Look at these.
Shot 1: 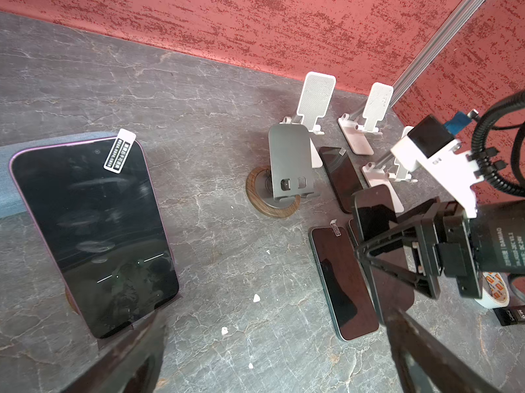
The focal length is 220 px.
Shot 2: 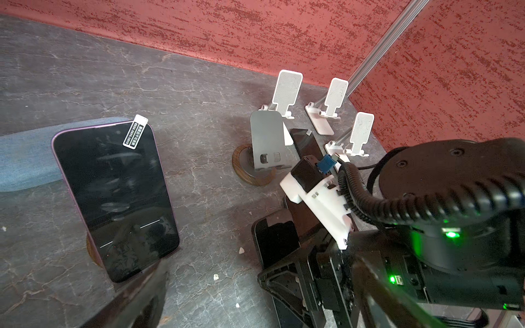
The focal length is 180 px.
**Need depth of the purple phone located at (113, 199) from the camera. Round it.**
~17cm

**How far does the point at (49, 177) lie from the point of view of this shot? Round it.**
~23cm

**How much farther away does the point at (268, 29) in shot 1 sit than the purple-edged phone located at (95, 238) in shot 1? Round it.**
~33cm

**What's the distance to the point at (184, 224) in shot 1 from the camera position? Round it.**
~29cm

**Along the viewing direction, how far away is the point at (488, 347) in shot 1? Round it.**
~35cm

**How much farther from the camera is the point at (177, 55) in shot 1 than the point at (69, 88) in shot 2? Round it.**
15cm

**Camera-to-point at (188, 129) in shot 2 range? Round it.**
~36cm

